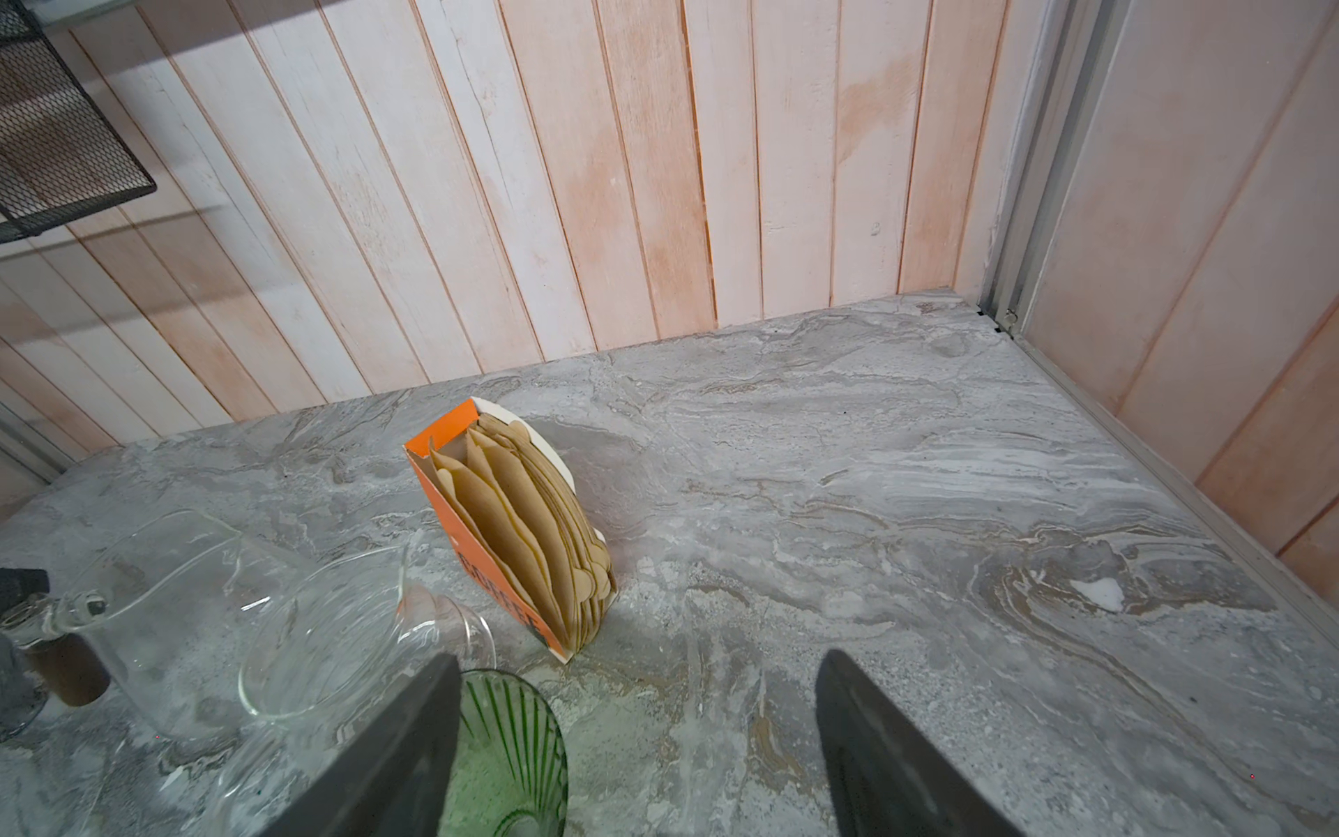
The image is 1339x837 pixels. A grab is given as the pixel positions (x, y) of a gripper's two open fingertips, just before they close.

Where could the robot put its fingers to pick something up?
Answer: [[447, 549], [560, 437]]

